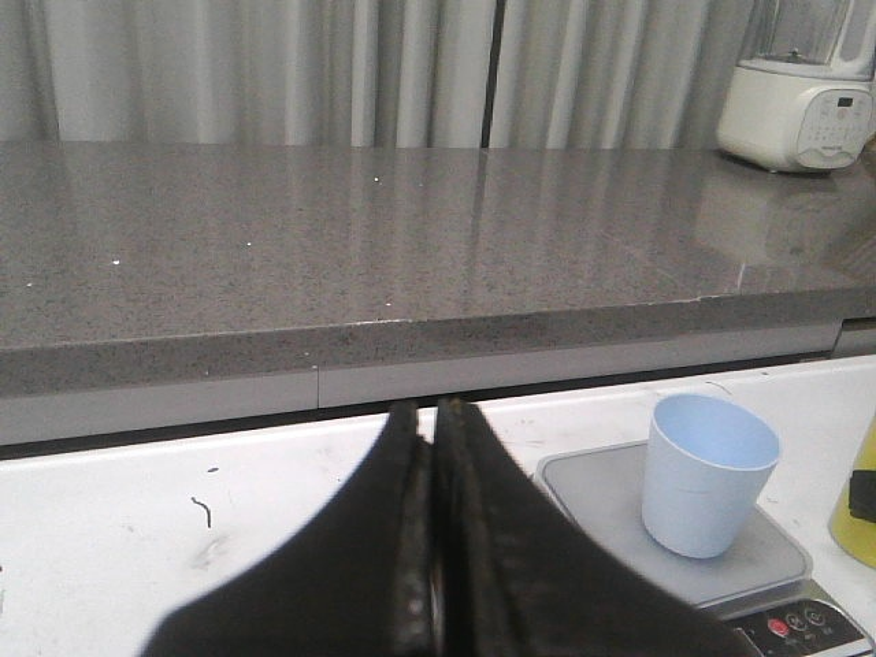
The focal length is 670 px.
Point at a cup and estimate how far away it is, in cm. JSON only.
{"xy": [701, 441], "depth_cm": 44.3}
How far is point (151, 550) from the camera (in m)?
0.449
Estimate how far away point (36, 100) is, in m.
1.024
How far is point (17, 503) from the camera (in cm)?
48.0
